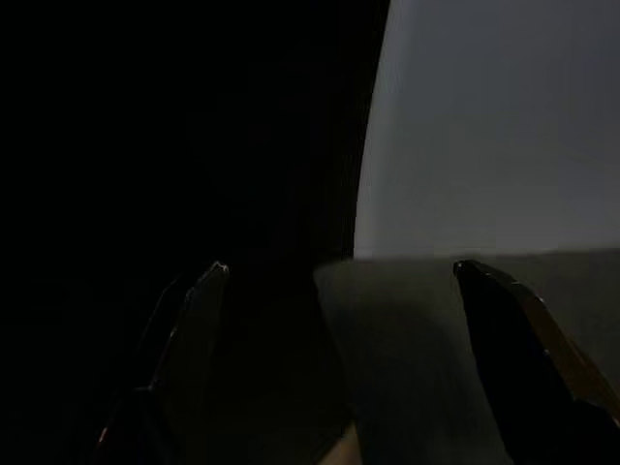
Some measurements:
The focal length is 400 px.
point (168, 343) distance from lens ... 3 inches
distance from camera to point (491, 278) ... 4 inches
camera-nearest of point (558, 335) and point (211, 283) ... point (558, 335)
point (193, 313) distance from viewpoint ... 3 inches
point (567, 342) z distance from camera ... 3 inches
